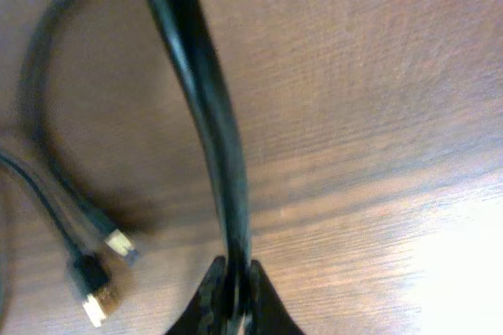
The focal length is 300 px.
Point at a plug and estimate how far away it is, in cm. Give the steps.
Position in the image: (90, 275)
Endpoints: (82, 255), (107, 317)
Size in the image = √((107 - 82)² + (317 - 255)²) = 67 px
Real size ≈ 3.2 cm
Depth = focal length × real size / size in the image = 300 × 3.2 / 67 = 14.3 cm
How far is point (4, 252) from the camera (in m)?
0.177
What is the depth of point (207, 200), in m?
0.141
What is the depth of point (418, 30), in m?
0.116
